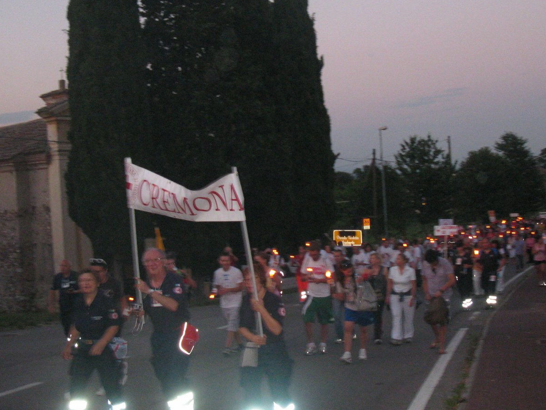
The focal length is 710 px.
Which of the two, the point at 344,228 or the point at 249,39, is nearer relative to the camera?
the point at 249,39

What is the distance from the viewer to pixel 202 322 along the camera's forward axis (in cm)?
1867

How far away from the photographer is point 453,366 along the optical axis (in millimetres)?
10668

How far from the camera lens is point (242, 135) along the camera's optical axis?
28749mm

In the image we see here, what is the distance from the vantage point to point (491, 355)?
1094cm

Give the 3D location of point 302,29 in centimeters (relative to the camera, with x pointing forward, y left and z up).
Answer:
(3532, -147, 886)

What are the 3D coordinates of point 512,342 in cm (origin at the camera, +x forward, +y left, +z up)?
(1219, -416, -238)

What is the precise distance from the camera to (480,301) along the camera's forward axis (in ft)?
70.8

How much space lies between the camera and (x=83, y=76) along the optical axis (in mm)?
24474

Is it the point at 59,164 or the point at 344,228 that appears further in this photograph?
the point at 344,228

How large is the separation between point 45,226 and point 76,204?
5.13 metres

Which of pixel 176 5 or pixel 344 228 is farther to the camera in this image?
pixel 344 228

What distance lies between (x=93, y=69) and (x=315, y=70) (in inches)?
583

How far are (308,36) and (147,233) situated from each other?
1568 centimetres

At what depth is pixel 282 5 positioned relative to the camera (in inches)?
1366

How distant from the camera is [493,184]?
7097 cm

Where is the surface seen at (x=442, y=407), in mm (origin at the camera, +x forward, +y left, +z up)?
(7973, -1919, -2288)

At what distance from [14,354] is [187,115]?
15.7 metres

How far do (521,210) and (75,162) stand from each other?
56.4 metres

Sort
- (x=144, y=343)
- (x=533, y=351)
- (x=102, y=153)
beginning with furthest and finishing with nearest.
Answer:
(x=102, y=153)
(x=144, y=343)
(x=533, y=351)

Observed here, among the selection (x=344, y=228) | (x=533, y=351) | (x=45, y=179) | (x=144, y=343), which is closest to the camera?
(x=533, y=351)

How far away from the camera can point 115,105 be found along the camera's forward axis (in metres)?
24.7

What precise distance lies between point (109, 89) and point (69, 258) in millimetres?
7824
